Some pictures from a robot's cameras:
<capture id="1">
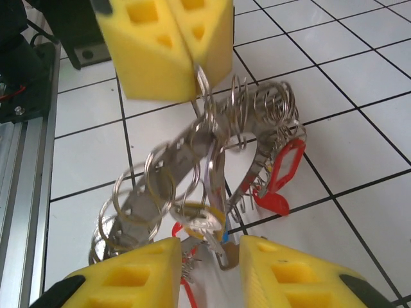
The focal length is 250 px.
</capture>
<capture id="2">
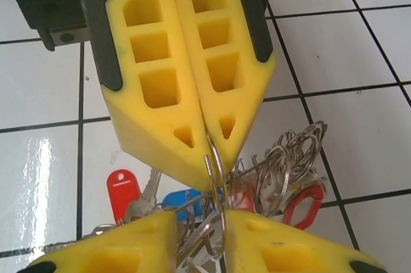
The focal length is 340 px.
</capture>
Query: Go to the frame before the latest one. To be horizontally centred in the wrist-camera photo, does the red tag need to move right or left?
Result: Left.
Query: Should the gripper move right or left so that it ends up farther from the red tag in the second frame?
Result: Right.
